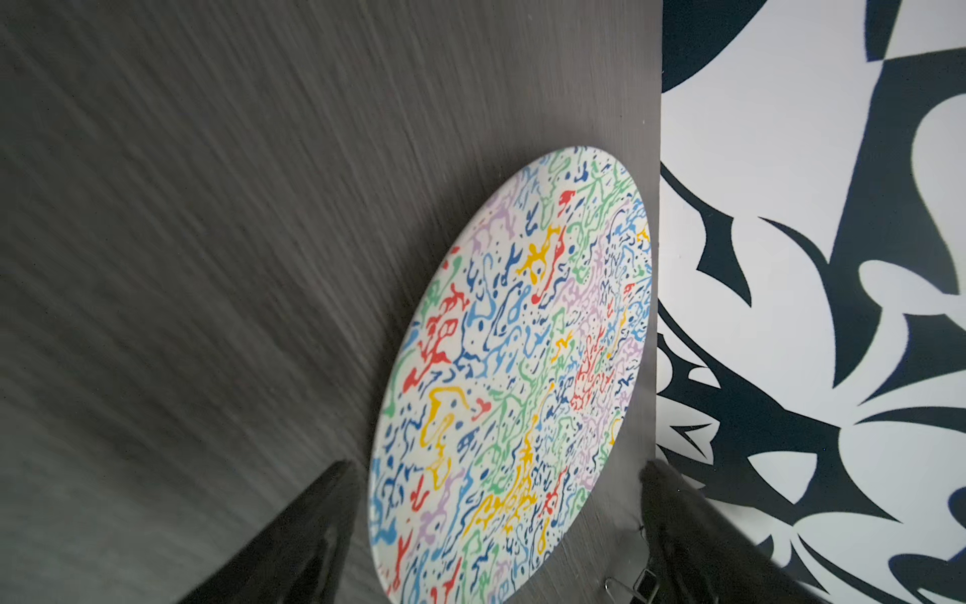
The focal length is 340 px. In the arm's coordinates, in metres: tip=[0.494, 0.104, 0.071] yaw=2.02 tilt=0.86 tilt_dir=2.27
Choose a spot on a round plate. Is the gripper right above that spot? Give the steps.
Round plate: pixel (514, 370)
Where the gripper would land: (402, 419)
Error right in the picture ≈ 0.069 m
Error up in the picture ≈ -0.010 m (as if seen from straight overhead; perspective puts the point's pixel above the landing spot)
Picture right, in the arm's axes = (cos(yaw), sin(yaw)) = (cos(2.02), sin(2.02)) = (-0.434, 0.901)
Picture up, in the arm's axes = (-sin(yaw), cos(yaw)) = (-0.901, -0.434)
Move = error right × picture right + error up × picture up = 0.069 × (-0.434, 0.901) + (-0.010) × (-0.901, -0.434) = (-0.021, 0.067) m
Target = tip + move = (0.494, 0.104) + (-0.021, 0.067) = (0.473, 0.171) m
Length of the move = √((-0.021)² + 0.067²) = 0.070 m
Lined up (within 0.02 m)? 0.070 ≥ 0.02, so no
